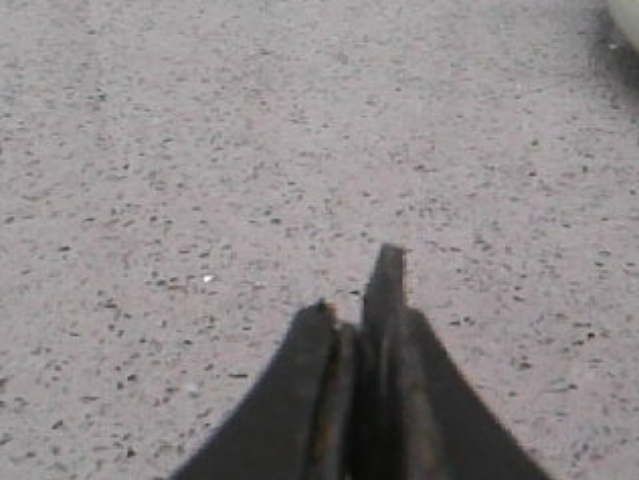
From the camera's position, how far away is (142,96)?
13.03 inches

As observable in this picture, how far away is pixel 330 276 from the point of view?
0.810 feet

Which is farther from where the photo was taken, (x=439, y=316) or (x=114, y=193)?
(x=114, y=193)

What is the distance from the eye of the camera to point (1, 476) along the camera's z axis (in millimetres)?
195

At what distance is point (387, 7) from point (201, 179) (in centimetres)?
15.4

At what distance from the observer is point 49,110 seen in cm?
32.0

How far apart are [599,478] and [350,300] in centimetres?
7.2

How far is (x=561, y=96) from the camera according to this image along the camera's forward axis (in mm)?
335

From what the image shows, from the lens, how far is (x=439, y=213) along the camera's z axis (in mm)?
271

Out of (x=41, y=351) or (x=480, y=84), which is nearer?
(x=41, y=351)

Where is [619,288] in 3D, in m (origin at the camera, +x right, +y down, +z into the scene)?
(0.074, 0.012, 0.243)

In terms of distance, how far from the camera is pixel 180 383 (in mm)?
215

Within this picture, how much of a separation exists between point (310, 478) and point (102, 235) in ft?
0.613

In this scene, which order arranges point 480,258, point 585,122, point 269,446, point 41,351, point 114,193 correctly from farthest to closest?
point 585,122 > point 114,193 > point 480,258 > point 41,351 > point 269,446

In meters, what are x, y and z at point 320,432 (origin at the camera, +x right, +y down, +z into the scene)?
(0.000, 0.018, 0.097)

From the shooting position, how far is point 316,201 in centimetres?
27.6

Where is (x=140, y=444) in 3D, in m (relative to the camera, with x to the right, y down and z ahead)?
(-0.035, 0.040, 0.201)

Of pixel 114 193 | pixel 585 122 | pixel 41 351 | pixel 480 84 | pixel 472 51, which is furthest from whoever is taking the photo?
pixel 472 51

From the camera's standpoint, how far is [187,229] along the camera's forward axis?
0.864 feet

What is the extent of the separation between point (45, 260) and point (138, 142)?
0.063 metres

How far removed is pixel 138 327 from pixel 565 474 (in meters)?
0.099

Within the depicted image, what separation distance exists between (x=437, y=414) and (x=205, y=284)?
157 millimetres

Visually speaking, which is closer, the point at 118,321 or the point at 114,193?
the point at 118,321
